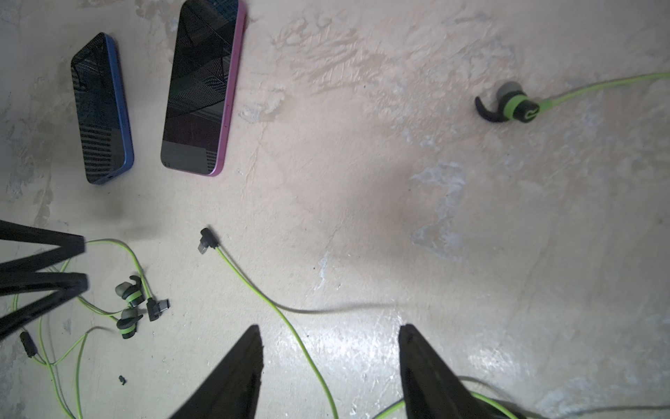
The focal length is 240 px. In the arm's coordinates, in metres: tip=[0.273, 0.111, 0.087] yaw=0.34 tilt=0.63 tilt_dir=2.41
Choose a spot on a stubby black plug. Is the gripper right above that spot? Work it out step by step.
Stubby black plug: pixel (208, 240)
Where the gripper would land: (368, 293)
Gap right in the picture ≈ -0.140 m
Gap up in the picture ≈ 0.032 m
Picture right, in the arm's axes = (cos(yaw), sin(yaw)) = (cos(0.34), sin(0.34)) = (0.943, 0.333)
Picture up, in the arm's axes = (-sin(yaw), cos(yaw)) = (-0.333, 0.943)
Move = gap right × picture right + gap up × picture up = -0.140 × (0.943, 0.333) + 0.032 × (-0.333, 0.943) = (-0.143, -0.016) m
Target = tip + move = (0.273, 0.111) + (-0.143, -0.016) = (0.130, 0.095) m
Distance to move = √((-0.143)² + (-0.016)²) = 0.144 m
Lined up (within 0.02 m)? 0.144 ≥ 0.02, so no
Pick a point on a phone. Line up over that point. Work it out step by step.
Phone: pixel (96, 72)
Where the gripper would land: (368, 293)
Gap right in the picture ≈ -0.306 m
Gap up in the picture ≈ 0.205 m
Picture right, in the arm's axes = (cos(yaw), sin(yaw)) = (cos(0.34), sin(0.34)) = (0.943, 0.333)
Picture up, in the arm's axes = (-sin(yaw), cos(yaw)) = (-0.333, 0.943)
Move = gap right × picture right + gap up × picture up = -0.306 × (0.943, 0.333) + 0.205 × (-0.333, 0.943) = (-0.357, 0.091) m
Target = tip + move = (0.273, 0.111) + (-0.357, 0.091) = (-0.084, 0.202) m
Distance to move = √((-0.357)² + 0.091²) = 0.368 m
Lined up before moving (within 0.02 m)? 0.368 ≥ 0.02, so no
